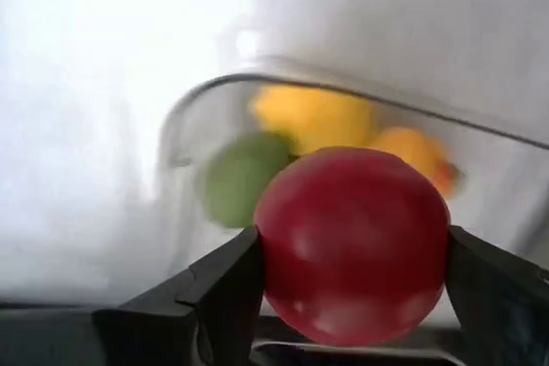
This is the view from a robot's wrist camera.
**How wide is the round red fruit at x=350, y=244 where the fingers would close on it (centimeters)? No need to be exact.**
5 cm

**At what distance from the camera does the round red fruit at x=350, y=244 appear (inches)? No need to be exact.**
3 in

